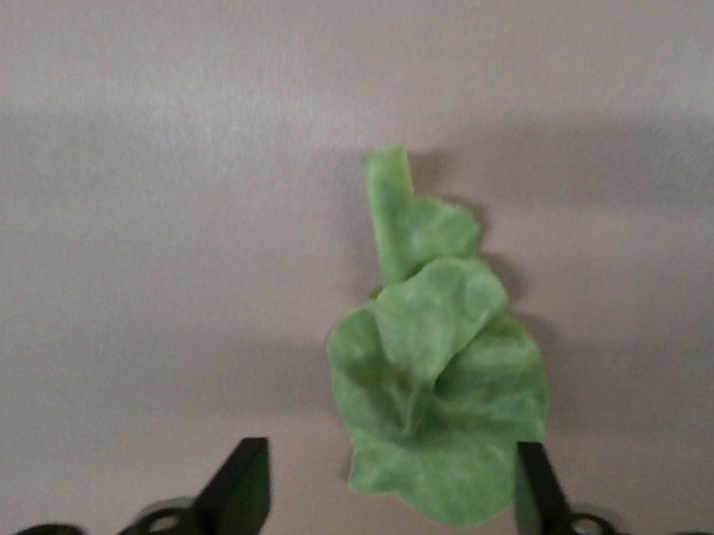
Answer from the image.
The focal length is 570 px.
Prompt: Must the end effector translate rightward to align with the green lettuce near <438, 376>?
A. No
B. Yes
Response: B. Yes

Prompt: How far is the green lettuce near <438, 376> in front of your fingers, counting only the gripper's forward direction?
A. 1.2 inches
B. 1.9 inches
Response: B. 1.9 inches

